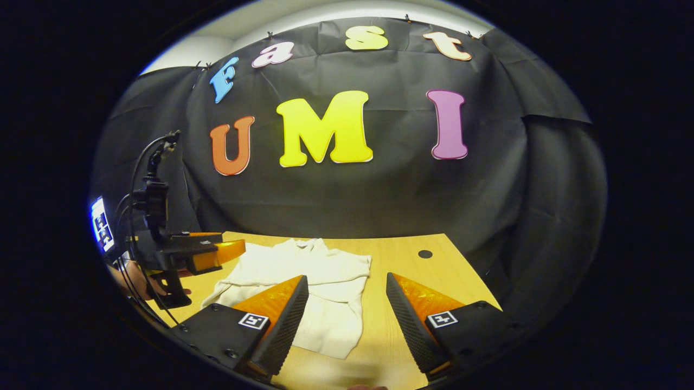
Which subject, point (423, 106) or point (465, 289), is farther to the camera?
point (423, 106)

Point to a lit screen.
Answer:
(100,223)

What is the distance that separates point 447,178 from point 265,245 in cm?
82.4

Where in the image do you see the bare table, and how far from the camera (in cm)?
(412, 271), 48.0 cm

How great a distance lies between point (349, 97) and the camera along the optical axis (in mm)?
521

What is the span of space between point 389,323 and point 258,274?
44.1cm

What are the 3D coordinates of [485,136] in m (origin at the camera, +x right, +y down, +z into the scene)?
(0.542, -0.279, 0.476)

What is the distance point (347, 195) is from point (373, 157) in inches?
7.34

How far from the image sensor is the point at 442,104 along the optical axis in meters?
0.47

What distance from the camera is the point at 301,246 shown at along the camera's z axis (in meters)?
0.67

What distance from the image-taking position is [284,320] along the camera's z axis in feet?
0.25

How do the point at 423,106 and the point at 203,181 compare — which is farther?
the point at 203,181

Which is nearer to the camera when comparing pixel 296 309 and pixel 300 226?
pixel 296 309

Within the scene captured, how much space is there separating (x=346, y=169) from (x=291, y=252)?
1.375 ft

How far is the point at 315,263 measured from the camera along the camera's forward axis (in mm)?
565

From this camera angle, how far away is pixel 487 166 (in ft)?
1.68

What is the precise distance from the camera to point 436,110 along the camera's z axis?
1.599 ft

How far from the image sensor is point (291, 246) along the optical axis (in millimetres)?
675

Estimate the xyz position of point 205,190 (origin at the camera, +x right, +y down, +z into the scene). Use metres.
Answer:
(-0.825, -0.060, 0.764)

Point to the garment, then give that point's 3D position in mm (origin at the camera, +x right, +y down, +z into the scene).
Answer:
(320, 271), at (-89, 268, 520)
